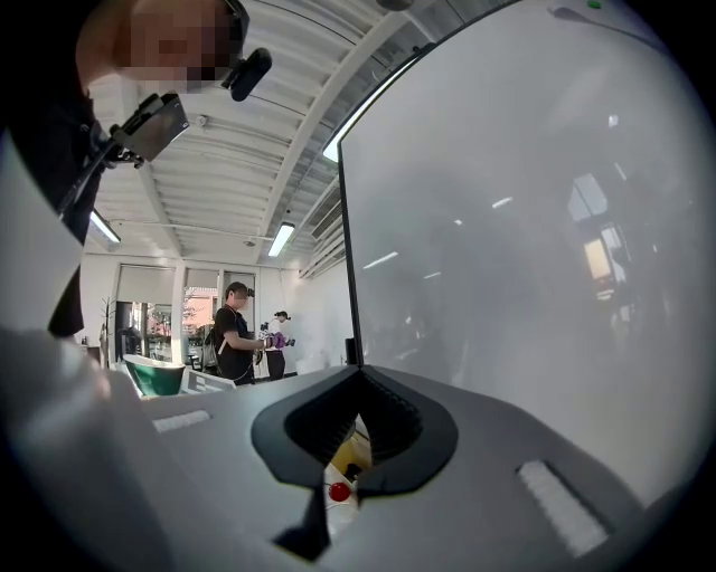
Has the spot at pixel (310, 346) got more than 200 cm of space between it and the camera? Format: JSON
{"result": true}
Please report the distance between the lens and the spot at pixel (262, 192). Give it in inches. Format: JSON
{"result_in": 74.6}
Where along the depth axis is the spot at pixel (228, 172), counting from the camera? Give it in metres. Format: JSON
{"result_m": 1.452}
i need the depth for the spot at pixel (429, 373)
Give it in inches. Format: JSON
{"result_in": 8.0}
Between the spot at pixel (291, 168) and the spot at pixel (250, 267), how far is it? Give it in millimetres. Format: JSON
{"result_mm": 3118}
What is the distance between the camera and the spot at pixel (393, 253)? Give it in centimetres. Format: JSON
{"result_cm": 26.1}
